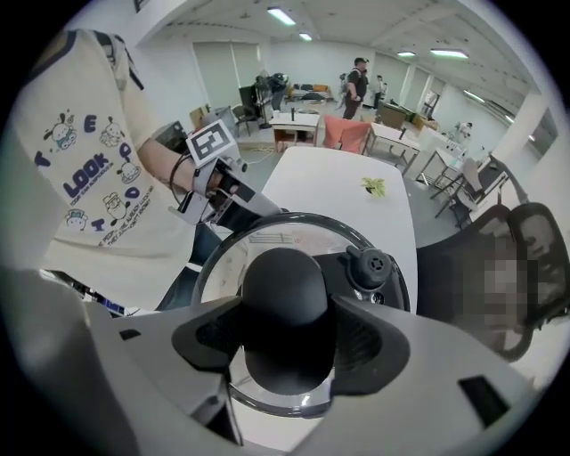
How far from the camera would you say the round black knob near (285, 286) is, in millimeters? 96 mm
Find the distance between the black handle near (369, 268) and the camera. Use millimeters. 115 mm
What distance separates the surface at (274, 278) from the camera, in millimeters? 99 mm
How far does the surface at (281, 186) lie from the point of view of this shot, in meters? 0.496 m
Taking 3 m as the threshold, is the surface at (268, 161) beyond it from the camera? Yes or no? no
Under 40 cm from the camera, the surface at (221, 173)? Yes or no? yes
